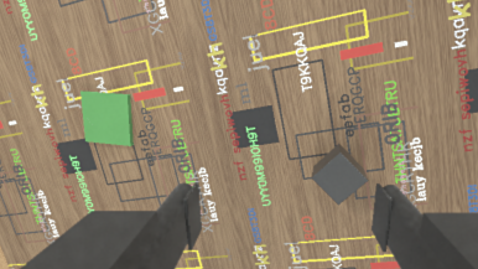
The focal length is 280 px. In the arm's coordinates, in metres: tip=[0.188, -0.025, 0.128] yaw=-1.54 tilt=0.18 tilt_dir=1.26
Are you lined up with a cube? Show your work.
Cube: pixel (338, 174)
Where the gripper would land: (311, 133)
Offset right in the picture ≈ 0.026 m
Offset up in the picture ≈ -0.028 m
Picture right, in the arm's axes = (cos(yaw), sin(yaw)) = (cos(-1.54), sin(-1.54)) = (0.031, -1.000)
Picture up, in the arm's axes = (-sin(yaw), cos(yaw)) = (1.000, 0.031)
Move = offset right × picture right + offset up × picture up = 0.026 × (0.031, -1.000) + (-0.028) × (1.000, 0.031) = (-0.027, -0.027) m
New position = tip + move = (0.188, -0.025) + (-0.027, -0.027) = (0.161, -0.052) m
Distance to move = √((-0.027)² + (-0.027)²) = 0.038 m
Lined up (within 0.02 m)? 0.038 ≥ 0.02, so no
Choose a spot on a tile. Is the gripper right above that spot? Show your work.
Tile: pixel (107, 118)
Where the gripper would land: (311, 133)
Offset right in the picture ≈ -0.212 m
Offset up in the picture ≈ 0.009 m
Picture right, in the arm's axes = (cos(yaw), sin(yaw)) = (cos(-1.54), sin(-1.54)) = (0.031, -1.000)
Picture up, in the arm's axes = (-sin(yaw), cos(yaw)) = (1.000, 0.031)
Move = offset right × picture right + offset up × picture up = -0.212 × (0.031, -1.000) + 0.009 × (1.000, 0.031) = (0.002, 0.212) m
New position = tip + move = (0.188, -0.025) + (0.002, 0.212) = (0.190, 0.187) m
Distance to move = √(0.002² + 0.212²) = 0.212 m
Lined up (within 0.02 m)? 0.212 ≥ 0.02, so no
